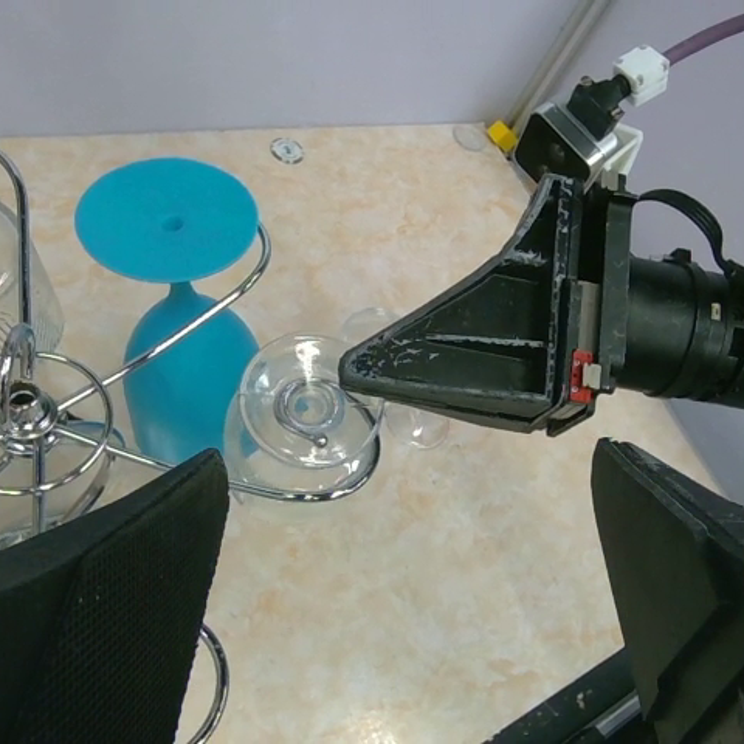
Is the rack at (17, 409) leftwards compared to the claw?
yes

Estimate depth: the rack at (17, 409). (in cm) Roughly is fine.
23 cm

